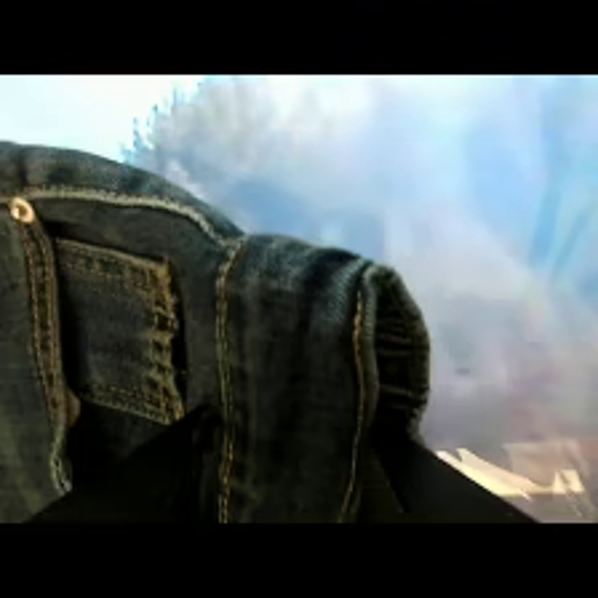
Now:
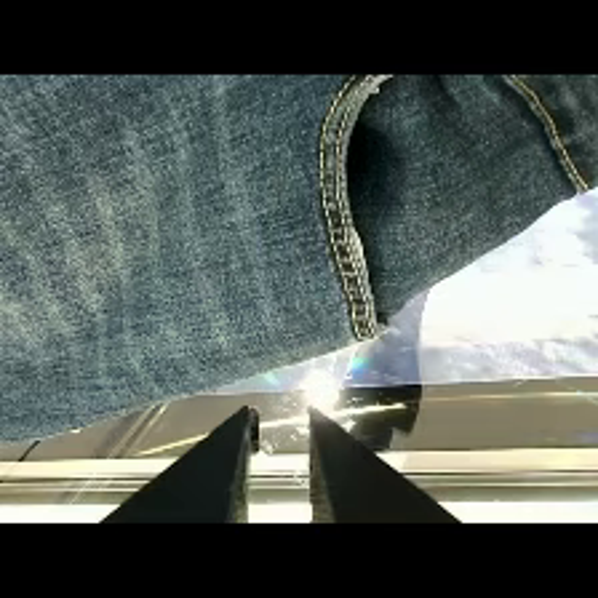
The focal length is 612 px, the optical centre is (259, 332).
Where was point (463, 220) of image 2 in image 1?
out of view
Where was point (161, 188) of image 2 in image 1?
out of view
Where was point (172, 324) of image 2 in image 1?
out of view
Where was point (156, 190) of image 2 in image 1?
out of view
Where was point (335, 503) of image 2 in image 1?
on the gripper
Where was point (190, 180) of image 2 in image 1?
out of view
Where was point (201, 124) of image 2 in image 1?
out of view
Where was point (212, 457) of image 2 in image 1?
on the gripper
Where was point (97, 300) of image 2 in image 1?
out of view
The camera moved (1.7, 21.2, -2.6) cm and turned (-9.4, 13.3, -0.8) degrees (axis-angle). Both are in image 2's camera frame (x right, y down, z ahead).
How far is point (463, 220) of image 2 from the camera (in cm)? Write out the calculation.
Match in image 1: out of view, so can't triangulate
Estimated depth ≈ 21.4 cm
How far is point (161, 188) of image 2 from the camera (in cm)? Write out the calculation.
Match in image 1: out of view, so can't triangulate
Estimated depth ≈ 24.8 cm
